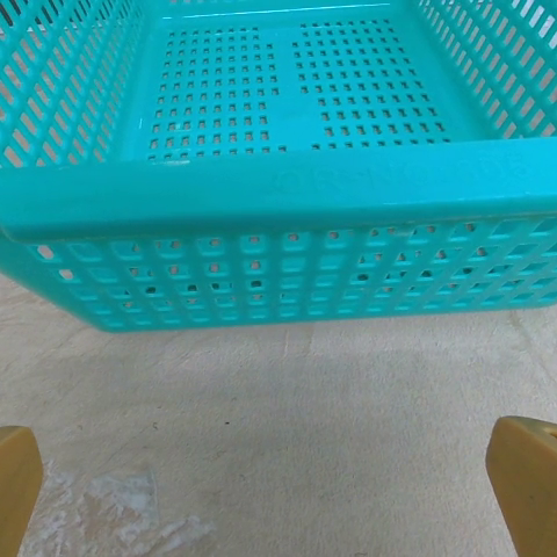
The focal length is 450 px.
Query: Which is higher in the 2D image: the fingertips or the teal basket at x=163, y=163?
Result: The teal basket at x=163, y=163.
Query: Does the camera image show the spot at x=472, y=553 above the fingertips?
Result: No.
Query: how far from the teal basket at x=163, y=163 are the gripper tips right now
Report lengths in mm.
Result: 58 mm.
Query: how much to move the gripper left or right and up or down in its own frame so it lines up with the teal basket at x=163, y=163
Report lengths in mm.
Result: Left 17 mm, then up 55 mm.
